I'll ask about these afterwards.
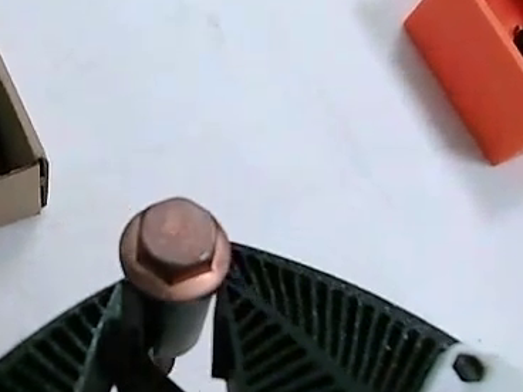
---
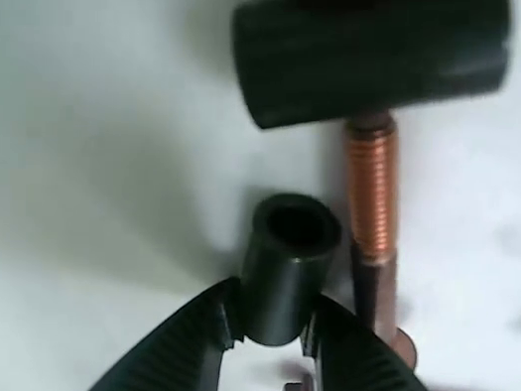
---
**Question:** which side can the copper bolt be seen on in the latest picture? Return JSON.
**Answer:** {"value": "right"}

